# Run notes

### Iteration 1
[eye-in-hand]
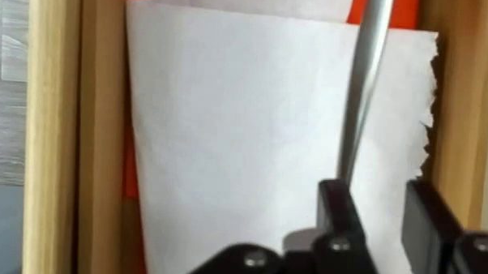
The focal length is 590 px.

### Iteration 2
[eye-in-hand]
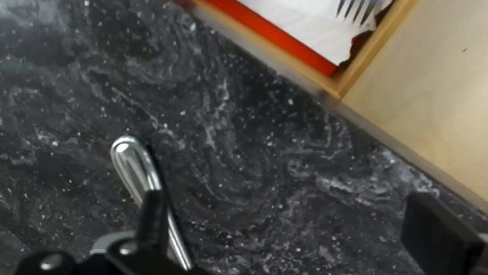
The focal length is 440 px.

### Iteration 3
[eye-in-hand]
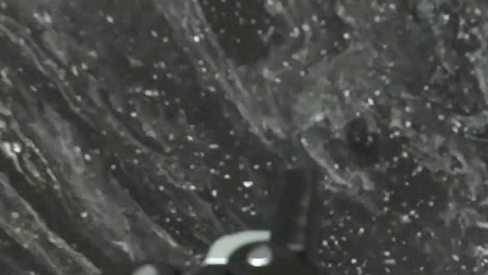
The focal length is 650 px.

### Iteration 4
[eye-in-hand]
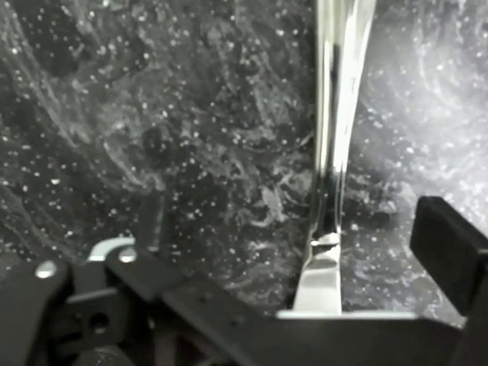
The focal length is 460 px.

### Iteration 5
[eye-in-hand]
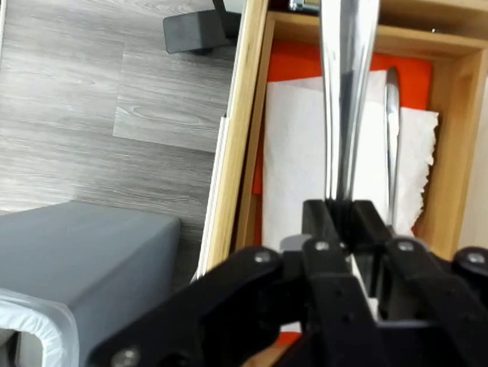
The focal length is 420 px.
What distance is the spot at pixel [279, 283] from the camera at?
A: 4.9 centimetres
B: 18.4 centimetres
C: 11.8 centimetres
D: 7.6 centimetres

C

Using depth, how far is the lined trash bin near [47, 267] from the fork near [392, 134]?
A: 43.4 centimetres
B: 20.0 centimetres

A

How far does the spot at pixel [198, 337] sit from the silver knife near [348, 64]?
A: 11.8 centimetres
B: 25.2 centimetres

A

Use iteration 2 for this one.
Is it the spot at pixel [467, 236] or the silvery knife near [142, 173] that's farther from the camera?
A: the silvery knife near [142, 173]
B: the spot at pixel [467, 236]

A

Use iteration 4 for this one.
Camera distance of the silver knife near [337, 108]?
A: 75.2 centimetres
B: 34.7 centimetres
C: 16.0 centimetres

C

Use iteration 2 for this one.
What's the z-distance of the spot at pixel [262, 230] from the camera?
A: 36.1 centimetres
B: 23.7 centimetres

B

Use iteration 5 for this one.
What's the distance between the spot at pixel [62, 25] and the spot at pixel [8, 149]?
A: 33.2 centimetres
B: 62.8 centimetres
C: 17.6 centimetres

A

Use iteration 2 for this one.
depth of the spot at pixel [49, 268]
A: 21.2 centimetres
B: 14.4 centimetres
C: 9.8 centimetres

C

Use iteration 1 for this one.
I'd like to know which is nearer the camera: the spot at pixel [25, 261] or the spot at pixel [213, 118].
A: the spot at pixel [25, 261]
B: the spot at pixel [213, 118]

A

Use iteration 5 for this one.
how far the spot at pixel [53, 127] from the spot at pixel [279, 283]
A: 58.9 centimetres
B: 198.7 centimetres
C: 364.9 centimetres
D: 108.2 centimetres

D

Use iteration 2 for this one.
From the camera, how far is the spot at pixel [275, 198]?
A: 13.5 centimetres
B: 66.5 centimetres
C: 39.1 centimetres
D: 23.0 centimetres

D

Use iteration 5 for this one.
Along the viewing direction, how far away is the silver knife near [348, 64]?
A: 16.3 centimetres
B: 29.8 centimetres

A

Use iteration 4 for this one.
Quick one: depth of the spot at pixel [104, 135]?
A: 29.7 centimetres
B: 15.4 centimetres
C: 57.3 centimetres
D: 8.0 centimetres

B

